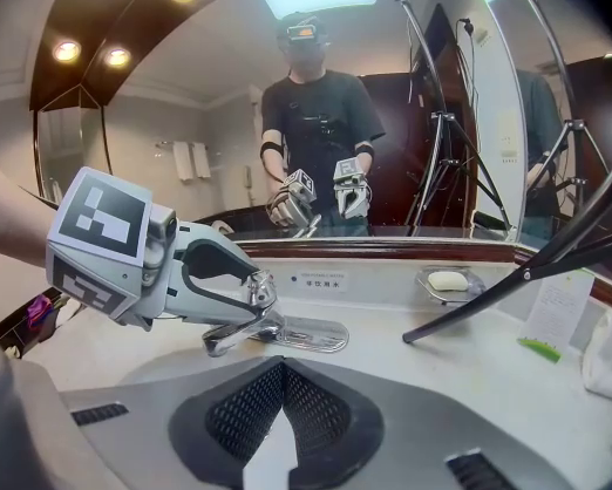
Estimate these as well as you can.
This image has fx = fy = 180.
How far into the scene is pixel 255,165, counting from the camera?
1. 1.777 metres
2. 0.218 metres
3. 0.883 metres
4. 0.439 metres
1
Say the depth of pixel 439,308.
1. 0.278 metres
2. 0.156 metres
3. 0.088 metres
1
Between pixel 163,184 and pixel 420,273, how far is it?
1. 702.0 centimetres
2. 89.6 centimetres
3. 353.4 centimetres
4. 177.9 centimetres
4
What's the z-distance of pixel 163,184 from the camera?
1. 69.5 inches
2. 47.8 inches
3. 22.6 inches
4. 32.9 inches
2
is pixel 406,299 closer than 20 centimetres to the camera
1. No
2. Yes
1
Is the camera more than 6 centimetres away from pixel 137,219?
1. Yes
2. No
1
